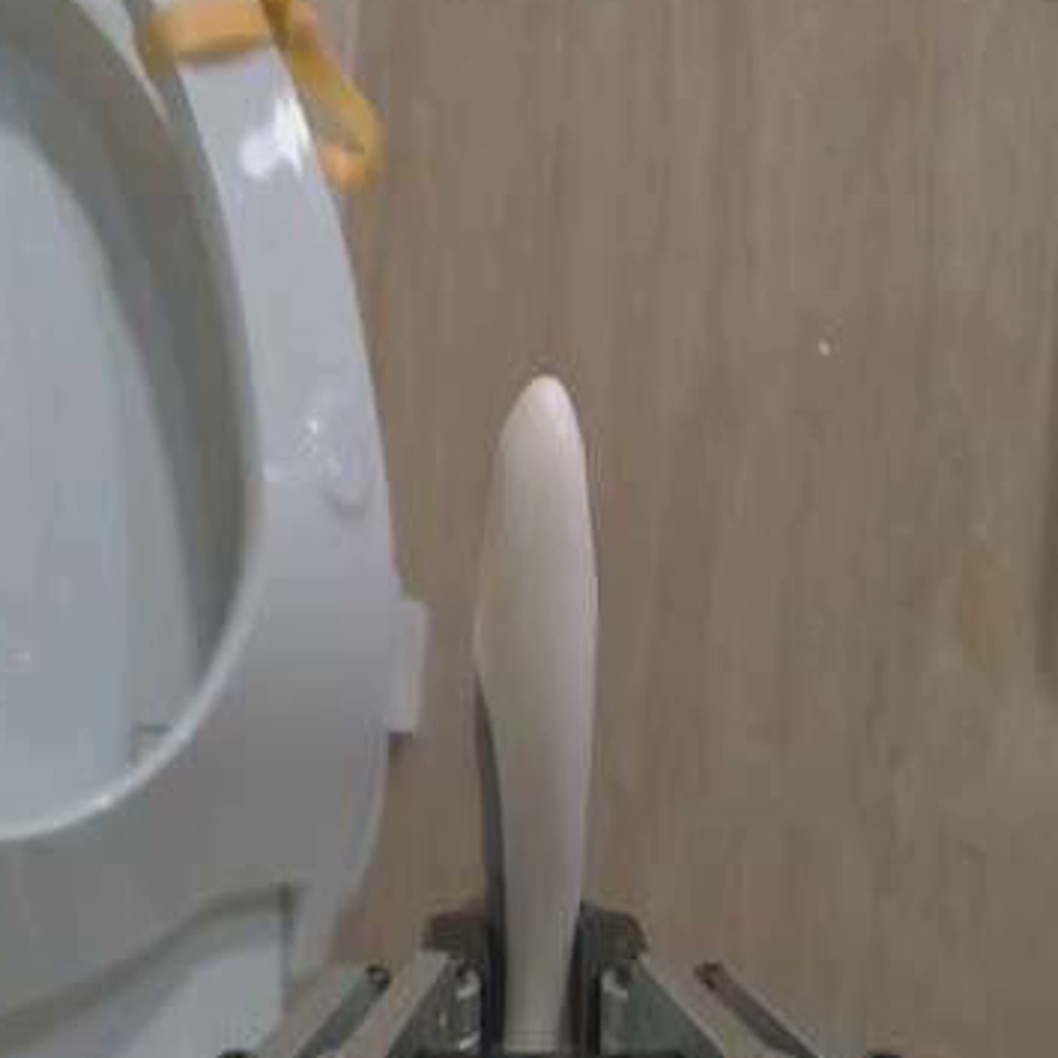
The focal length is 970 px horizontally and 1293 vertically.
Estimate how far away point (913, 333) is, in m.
0.644
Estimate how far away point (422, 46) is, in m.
0.938
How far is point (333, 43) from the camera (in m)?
0.973
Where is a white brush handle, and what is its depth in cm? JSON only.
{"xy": [533, 632], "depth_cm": 17.5}
